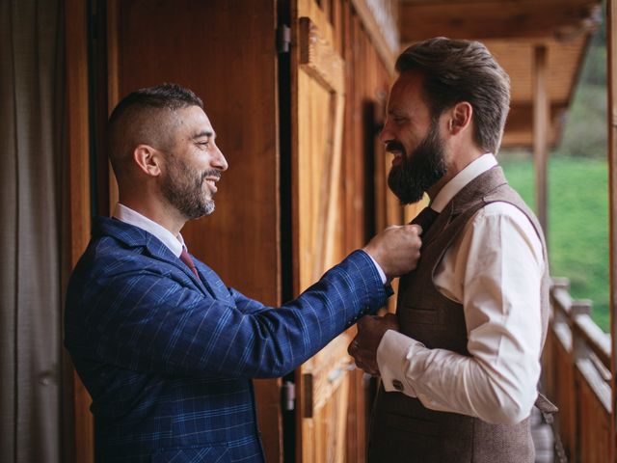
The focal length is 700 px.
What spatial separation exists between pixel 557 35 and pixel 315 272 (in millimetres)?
4508

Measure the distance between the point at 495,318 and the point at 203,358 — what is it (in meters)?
0.65

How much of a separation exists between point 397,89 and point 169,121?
0.61 metres

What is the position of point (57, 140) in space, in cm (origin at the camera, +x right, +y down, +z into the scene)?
(-85, -31, 237)

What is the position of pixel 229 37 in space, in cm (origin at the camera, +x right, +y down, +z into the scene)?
(-27, -68, 243)

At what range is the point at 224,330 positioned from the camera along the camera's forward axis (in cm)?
161

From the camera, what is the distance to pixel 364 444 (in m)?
4.23

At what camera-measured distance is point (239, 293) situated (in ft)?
7.29

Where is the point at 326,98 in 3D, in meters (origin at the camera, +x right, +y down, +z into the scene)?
(0.08, -0.57, 2.98)

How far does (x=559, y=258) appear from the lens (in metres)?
21.7

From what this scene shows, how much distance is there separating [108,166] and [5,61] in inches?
18.7

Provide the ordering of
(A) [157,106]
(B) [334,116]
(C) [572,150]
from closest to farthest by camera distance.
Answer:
(A) [157,106], (B) [334,116], (C) [572,150]

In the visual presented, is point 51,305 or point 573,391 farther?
point 573,391

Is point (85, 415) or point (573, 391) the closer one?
point (85, 415)

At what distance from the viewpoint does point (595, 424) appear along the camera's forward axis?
11.2 ft

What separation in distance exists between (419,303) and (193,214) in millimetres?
664

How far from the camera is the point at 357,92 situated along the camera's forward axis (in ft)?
13.1

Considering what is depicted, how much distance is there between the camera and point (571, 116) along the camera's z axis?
26.0m

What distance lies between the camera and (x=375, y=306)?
1744 mm

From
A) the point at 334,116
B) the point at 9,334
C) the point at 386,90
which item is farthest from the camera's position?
the point at 386,90

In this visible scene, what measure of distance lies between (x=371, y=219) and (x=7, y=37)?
2669 millimetres

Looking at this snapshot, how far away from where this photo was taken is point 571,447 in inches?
167

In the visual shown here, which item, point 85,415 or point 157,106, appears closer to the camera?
point 157,106
